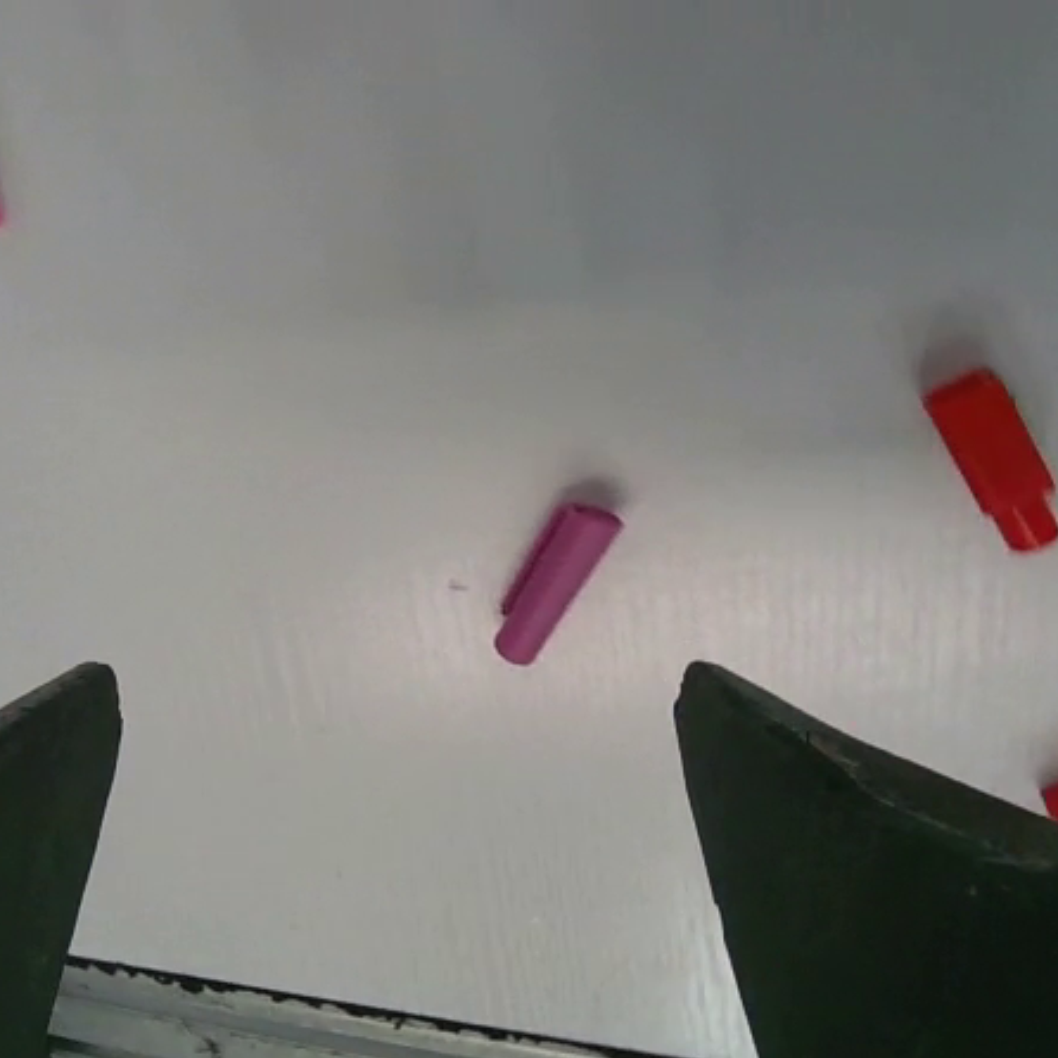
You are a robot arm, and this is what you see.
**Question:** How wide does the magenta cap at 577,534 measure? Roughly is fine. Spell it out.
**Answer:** fourteen millimetres

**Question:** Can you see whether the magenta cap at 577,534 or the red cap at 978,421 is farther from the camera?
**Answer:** the magenta cap

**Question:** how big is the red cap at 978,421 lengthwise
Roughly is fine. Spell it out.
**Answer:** thirty-five millimetres

